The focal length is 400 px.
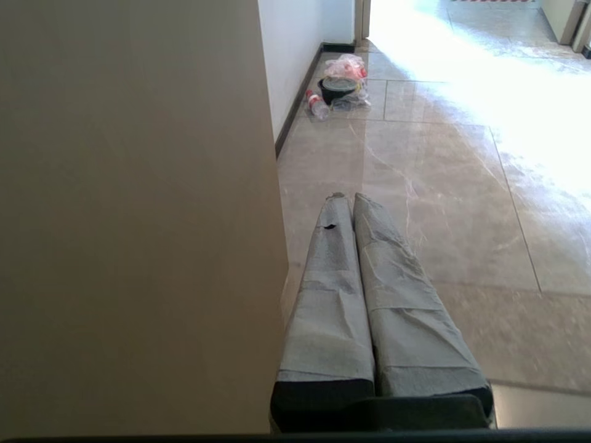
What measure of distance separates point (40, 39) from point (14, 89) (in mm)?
29

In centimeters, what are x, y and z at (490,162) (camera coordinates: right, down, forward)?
(66.0, -19.8, 132.2)

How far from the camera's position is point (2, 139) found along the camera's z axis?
16.9 centimetres

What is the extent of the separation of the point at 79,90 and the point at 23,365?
0.135 metres

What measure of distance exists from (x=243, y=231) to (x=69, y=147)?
0.297 m

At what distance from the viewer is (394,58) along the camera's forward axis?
2.084m

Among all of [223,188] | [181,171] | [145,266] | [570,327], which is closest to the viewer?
[145,266]

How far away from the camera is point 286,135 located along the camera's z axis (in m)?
1.535

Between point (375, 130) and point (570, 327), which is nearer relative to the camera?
point (570, 327)

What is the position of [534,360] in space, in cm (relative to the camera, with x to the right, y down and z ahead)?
(48.6, 28.4, 78.4)

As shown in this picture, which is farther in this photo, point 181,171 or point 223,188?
point 223,188

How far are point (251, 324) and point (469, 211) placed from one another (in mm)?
827

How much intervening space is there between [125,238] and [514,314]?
2.872 feet

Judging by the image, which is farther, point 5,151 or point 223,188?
point 223,188

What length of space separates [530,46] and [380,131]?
4.280 feet

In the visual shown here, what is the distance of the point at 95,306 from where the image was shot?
232mm

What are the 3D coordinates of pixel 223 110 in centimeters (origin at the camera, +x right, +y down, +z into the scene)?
(-7.1, -11.1, 40.5)

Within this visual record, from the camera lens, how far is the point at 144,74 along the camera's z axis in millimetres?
264

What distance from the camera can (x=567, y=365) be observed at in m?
0.770

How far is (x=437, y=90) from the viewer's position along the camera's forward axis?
1760 mm

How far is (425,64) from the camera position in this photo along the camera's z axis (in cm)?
199.1

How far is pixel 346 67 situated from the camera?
5.791 ft

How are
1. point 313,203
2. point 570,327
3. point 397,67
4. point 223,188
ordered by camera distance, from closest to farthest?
point 223,188 → point 570,327 → point 313,203 → point 397,67
